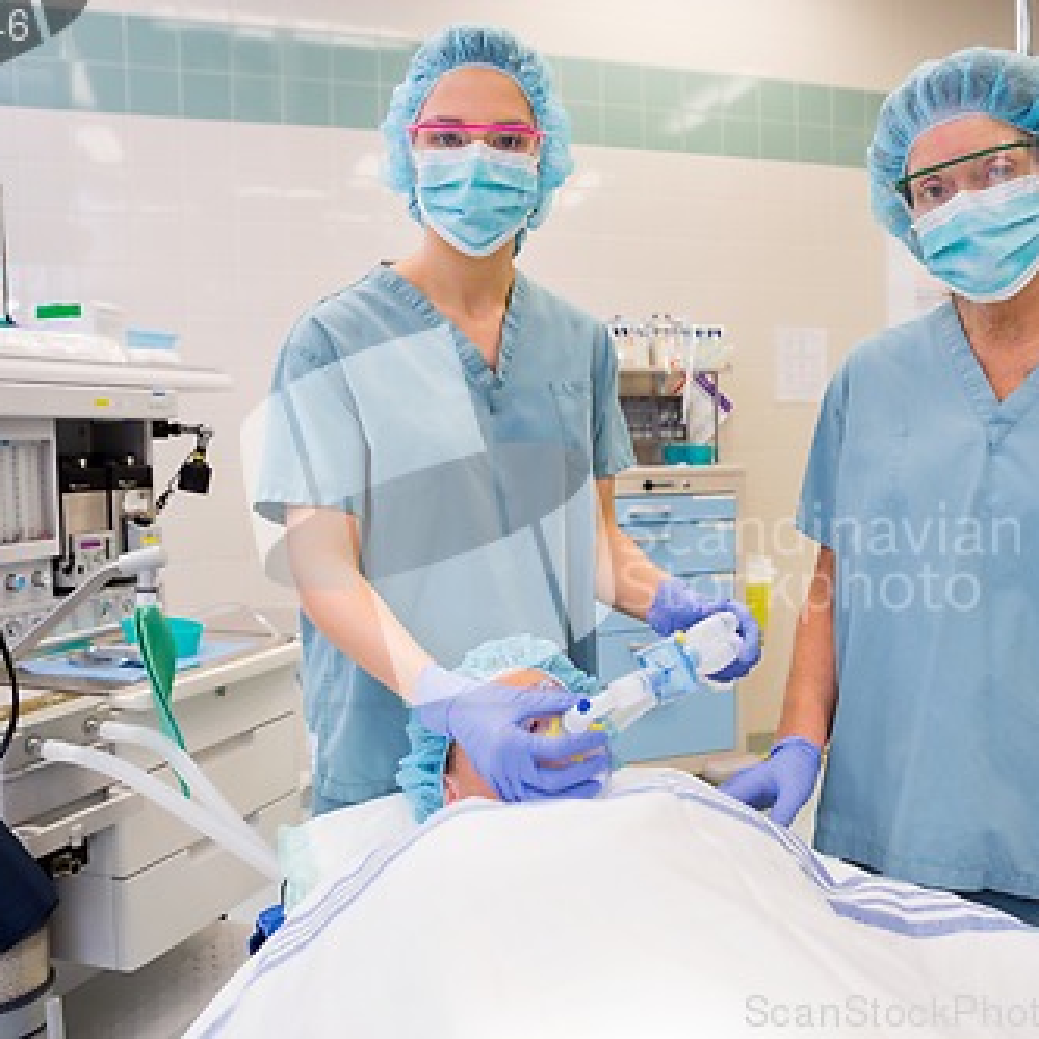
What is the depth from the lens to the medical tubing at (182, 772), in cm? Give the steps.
Opposite edges: (101, 721), (241, 817)
Actual size across the line of sight ≈ 25.0 cm
Apparent size = √((241 - 101)² + (817 - 721)²) = 170 px
Focal length ≈ 1050 px
Distance = focal length × actual size / apparent size = 1050 × 25.0 / 170 = 154.4 cm
